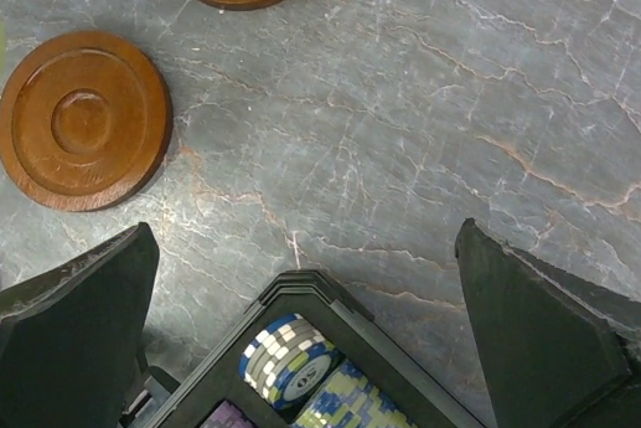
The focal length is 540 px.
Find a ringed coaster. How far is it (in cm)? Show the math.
Position in the image: (84, 102)
Edges: (84, 32), (84, 210)
Span in pixels = 210 − 32 = 178 px
Actual span ≈ 10.7 cm
Distance = focal length × actual span / span in pixels = 540 × 10.7 / 178 = 32.5 cm
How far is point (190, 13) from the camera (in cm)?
32.7
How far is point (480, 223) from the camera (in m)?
0.29
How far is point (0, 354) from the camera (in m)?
0.07
